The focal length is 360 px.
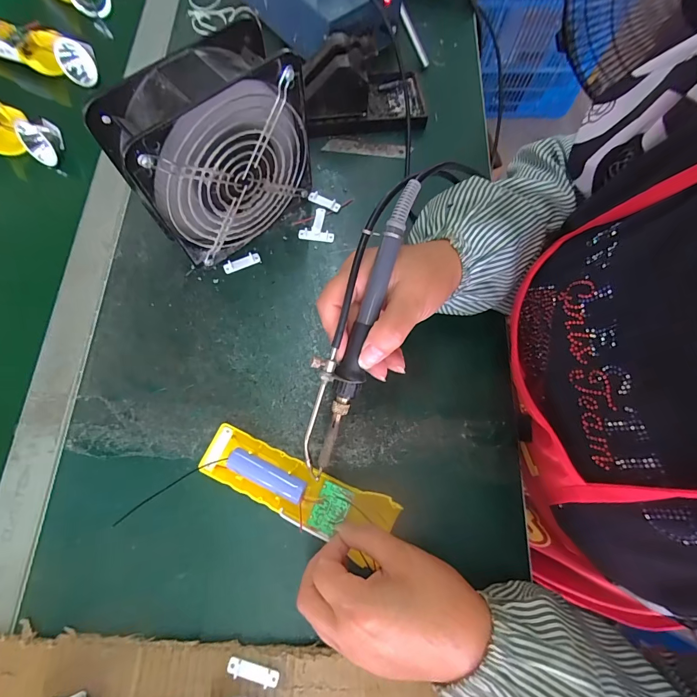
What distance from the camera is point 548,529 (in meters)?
0.338

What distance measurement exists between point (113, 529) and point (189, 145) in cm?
29.6

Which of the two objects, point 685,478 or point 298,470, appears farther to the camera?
point 298,470

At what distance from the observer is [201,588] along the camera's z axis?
285 mm

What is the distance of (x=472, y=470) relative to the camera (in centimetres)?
31.8

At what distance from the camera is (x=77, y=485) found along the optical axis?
0.301 m

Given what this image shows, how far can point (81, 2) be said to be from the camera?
1.582ft

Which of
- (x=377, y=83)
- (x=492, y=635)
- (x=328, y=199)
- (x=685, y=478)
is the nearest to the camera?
(x=685, y=478)

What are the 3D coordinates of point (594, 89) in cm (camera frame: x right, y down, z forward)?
(32.4, -34.1, 48.0)

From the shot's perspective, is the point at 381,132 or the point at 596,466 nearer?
the point at 596,466

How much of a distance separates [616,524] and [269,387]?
10.49 inches

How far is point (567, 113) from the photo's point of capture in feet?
4.629

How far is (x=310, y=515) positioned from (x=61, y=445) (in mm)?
223

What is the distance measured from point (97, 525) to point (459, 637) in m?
0.276

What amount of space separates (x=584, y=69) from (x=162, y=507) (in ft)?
2.224

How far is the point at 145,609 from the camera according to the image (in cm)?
27.6

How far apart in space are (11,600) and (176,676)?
138 mm

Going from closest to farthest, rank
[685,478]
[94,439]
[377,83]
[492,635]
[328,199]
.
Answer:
[685,478]
[492,635]
[94,439]
[328,199]
[377,83]

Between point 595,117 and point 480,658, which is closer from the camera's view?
point 480,658

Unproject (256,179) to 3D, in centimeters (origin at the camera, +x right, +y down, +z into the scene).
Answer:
(-8.0, -14.8, 31.9)

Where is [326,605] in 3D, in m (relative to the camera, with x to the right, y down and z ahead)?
(-0.014, 0.159, 0.226)

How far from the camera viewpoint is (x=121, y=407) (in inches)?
12.71

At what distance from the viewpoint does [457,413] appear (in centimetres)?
33.3
